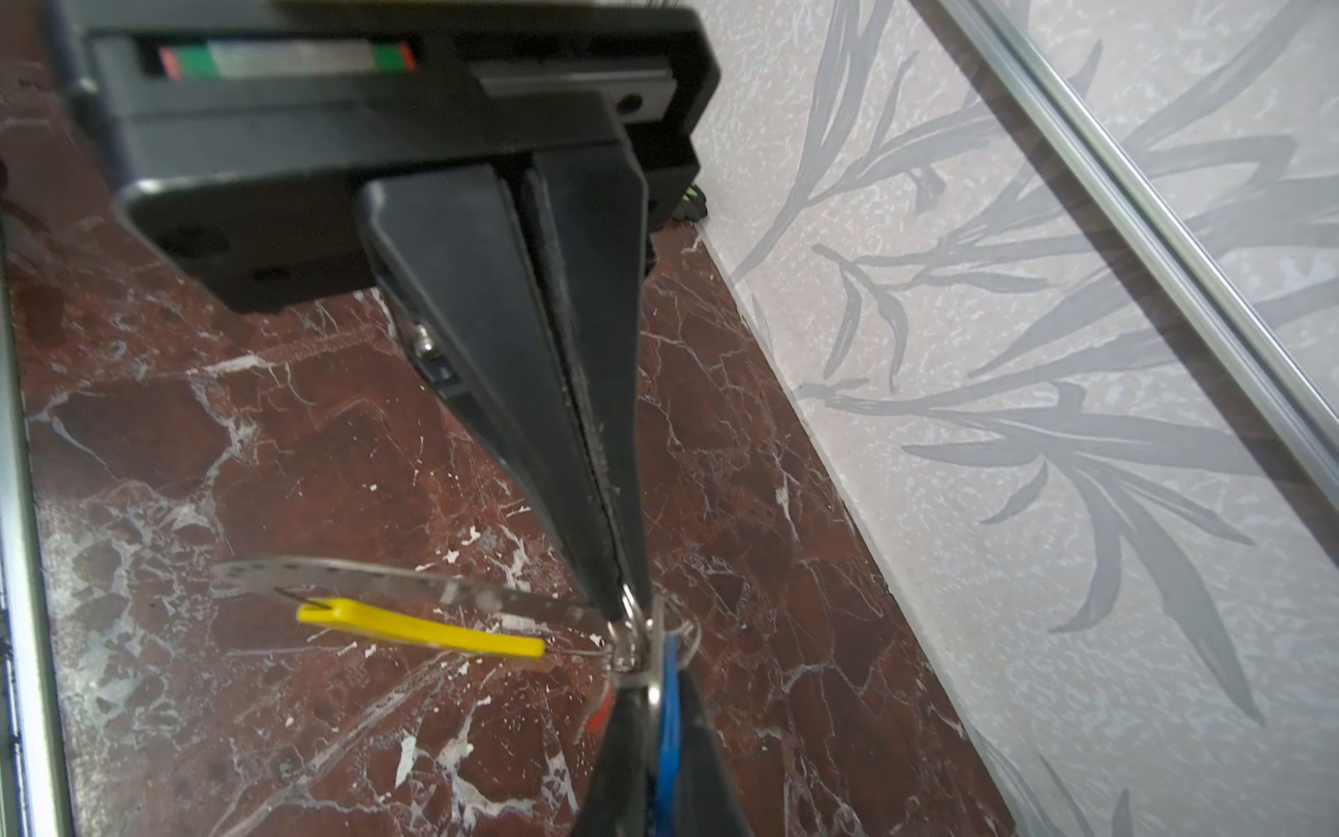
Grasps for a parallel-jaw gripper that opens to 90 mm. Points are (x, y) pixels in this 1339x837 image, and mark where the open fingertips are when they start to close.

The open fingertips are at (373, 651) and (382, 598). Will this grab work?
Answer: Yes

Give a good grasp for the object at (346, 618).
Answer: [[381, 663], [393, 596]]

